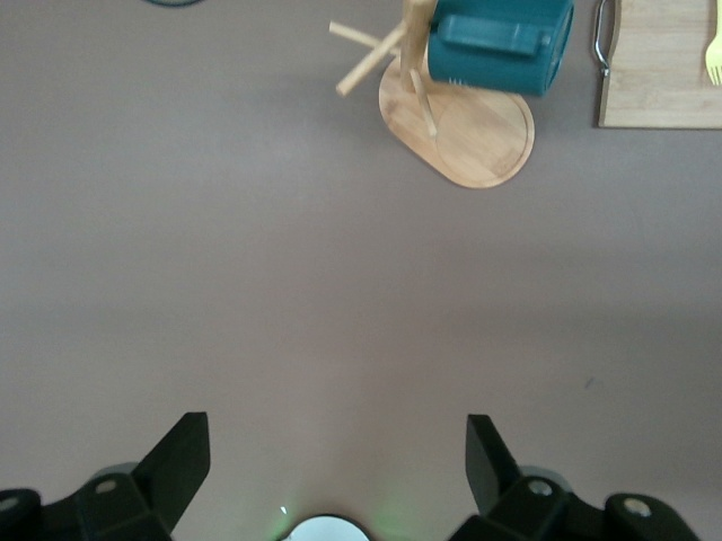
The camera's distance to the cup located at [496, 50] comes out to 0.34 m.
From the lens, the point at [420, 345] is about 0.64 m away.
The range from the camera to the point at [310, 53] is 0.58 m.
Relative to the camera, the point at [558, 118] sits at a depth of 0.57 m.
